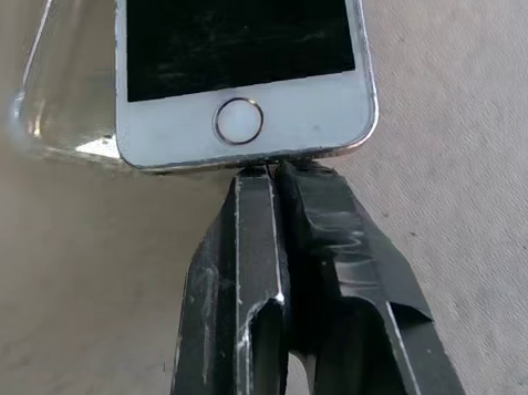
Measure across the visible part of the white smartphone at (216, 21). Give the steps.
Actual span ~ 5.6 cm
Edge pixels: (116, 23), (363, 20)
Apparent span = sqrt((363 - 116)**2 + (23 - 20)**2) = 247 px
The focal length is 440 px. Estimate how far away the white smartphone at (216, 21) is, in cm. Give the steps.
Distance from the camera = focal length * actual span / apparent span = 440 * 5.6 / 247 = 10.0 cm
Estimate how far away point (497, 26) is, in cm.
11.3
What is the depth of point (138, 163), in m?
0.095
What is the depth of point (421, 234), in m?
0.103
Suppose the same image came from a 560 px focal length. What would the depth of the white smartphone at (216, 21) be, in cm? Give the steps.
Distance from the camera = focal length * actual span / apparent span = 560 * 5.6 / 247 = 12.7 cm
